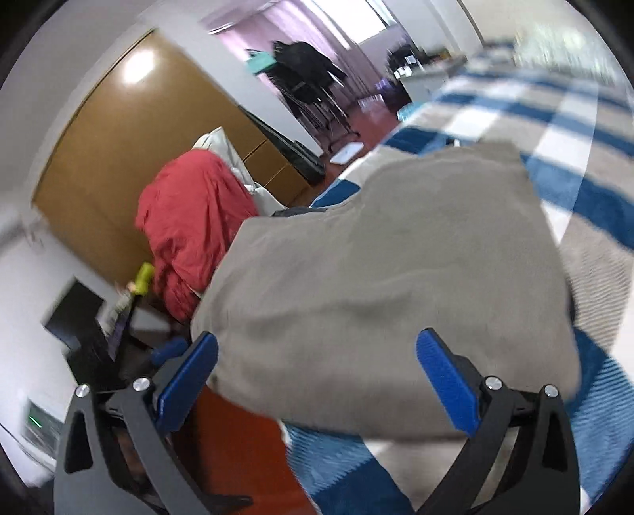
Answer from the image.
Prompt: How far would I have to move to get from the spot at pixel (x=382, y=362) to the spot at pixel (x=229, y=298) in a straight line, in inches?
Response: It comes to 9.3 in.

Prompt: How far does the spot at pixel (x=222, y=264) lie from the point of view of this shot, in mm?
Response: It's about 394 mm away.

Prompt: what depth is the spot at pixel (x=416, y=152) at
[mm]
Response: Depth: 575 mm.

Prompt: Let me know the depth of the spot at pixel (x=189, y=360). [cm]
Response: Roughly 8.7 cm from the viewpoint.

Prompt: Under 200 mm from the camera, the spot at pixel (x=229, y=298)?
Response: No.

